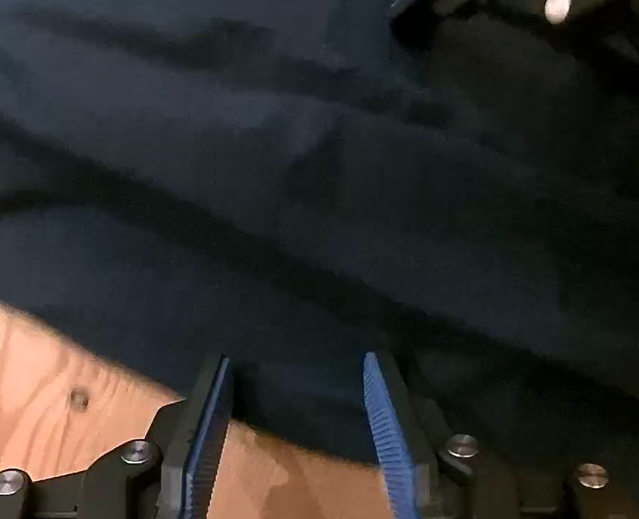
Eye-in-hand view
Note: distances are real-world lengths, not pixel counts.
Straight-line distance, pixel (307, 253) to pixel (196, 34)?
approx 9.4 cm

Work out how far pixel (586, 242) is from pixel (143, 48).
About 18.6 cm, straight-line.

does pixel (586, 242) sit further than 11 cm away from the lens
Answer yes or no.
yes

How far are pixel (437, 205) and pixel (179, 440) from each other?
That's roughly 10.9 cm.

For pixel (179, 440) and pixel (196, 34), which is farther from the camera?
Looks like pixel (196, 34).

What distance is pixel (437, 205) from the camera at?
14.7 cm or so.

